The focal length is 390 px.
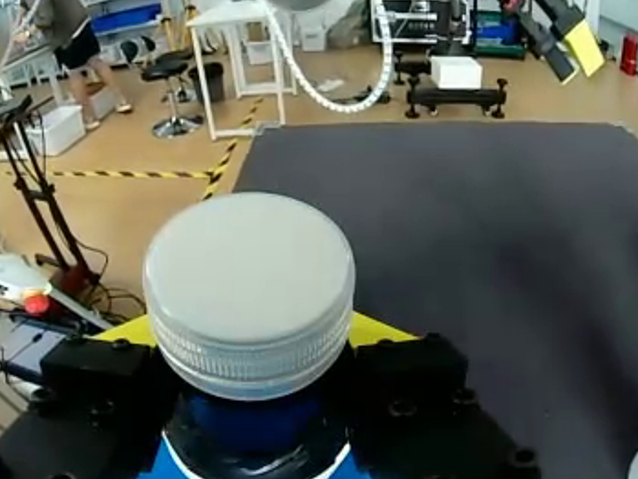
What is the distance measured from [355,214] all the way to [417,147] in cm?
17.2

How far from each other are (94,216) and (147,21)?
2584 millimetres

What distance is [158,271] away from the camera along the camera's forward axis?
73 mm

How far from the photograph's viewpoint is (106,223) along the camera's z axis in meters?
1.60

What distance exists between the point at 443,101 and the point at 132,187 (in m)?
1.88

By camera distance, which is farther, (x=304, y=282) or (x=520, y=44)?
(x=520, y=44)

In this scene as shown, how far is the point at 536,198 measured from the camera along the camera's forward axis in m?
0.41

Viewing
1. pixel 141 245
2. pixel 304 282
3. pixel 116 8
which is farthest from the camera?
pixel 116 8

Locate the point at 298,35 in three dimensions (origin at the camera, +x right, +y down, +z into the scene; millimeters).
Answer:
(-167, -2026, 3484)

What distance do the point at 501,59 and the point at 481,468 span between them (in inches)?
154.49

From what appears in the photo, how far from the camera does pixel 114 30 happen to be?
10.218 ft

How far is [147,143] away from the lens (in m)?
2.17

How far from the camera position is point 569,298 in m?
0.30

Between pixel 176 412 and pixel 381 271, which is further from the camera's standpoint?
pixel 381 271

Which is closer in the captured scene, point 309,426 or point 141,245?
point 309,426

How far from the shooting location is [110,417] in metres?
0.07

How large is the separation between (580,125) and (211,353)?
703 mm

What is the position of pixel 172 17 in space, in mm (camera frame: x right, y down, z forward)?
(-1365, -2084, 3034)

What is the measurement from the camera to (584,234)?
1.175ft

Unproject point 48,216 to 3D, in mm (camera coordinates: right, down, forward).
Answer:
(-1342, -63, 1597)

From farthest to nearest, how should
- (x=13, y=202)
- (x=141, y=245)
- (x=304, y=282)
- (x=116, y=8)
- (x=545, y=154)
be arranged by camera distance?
(x=116, y=8) → (x=13, y=202) → (x=141, y=245) → (x=545, y=154) → (x=304, y=282)

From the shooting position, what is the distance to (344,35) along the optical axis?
3.43 metres

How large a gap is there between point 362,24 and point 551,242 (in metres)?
3.69
